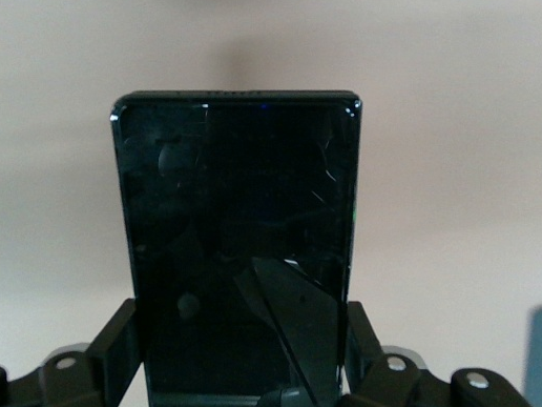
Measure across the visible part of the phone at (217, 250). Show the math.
Physical size ~ 7.1 cm
Endpoints: (129, 250), (351, 250)
Size in the image = 351 - 129 = 222 px
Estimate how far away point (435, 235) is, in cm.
32.6
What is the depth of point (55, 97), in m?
0.24
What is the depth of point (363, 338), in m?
0.12
